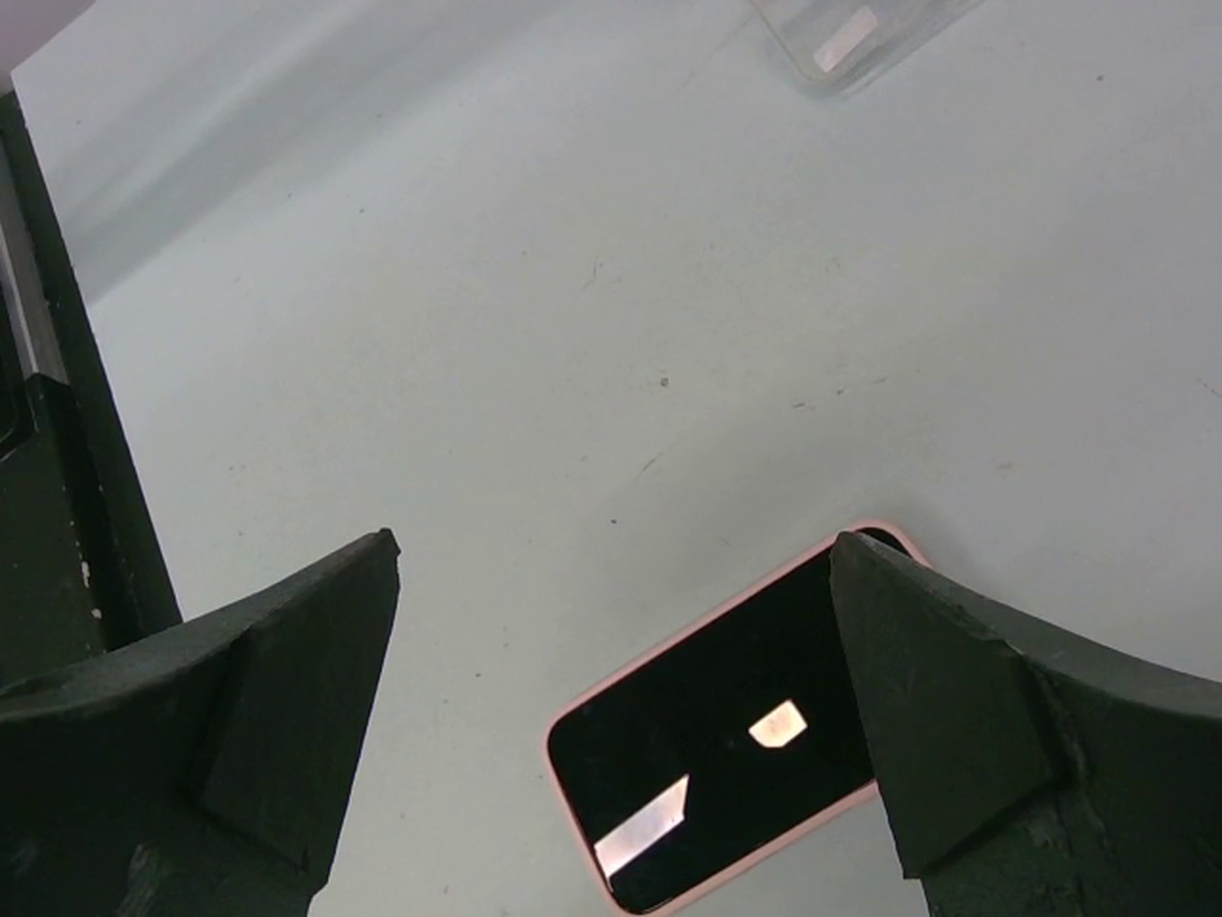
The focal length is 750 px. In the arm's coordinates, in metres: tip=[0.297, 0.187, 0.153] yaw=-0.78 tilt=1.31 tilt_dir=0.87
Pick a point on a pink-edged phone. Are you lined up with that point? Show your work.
Pink-edged phone: pixel (718, 746)
Going straight down, the gripper lands at: (719, 651)
Offset right in the picture ≈ -0.002 m
Offset up in the picture ≈ -0.032 m
Picture right, in the arm's axes = (cos(yaw), sin(yaw)) = (cos(-0.78), sin(-0.78)) = (0.711, -0.703)
Picture up, in the arm's axes = (-sin(yaw), cos(yaw)) = (0.703, 0.711)
Move = offset right × picture right + offset up × picture up = -0.002 × (0.711, -0.703) + (-0.032) × (0.703, 0.711) = (-0.024, -0.021) m
Target = tip + move = (0.297, 0.187) + (-0.024, -0.021) = (0.273, 0.166) m
Length of the move = √((-0.024)² + (-0.021)²) = 0.032 m
Lined up (within 0.02 m)? 0.032 ≥ 0.02, so no
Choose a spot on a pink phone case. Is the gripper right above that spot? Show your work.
Pink phone case: pixel (739, 868)
Going straight down, the gripper lands at: (719, 651)
Offset right in the picture ≈ 0.002 m
Offset up in the picture ≈ -0.069 m
Picture right, in the arm's axes = (cos(yaw), sin(yaw)) = (cos(-0.78), sin(-0.78)) = (0.711, -0.703)
Picture up, in the arm's axes = (-sin(yaw), cos(yaw)) = (0.703, 0.711)
Move = offset right × picture right + offset up × picture up = 0.002 × (0.711, -0.703) + (-0.069) × (0.703, 0.711) = (-0.047, -0.050) m
Target = tip + move = (0.297, 0.187) + (-0.047, -0.050) = (0.250, 0.137) m
Length of the move = √((-0.047)² + (-0.050)²) = 0.069 m
Lined up (within 0.02 m)? 0.069 ≥ 0.02, so no
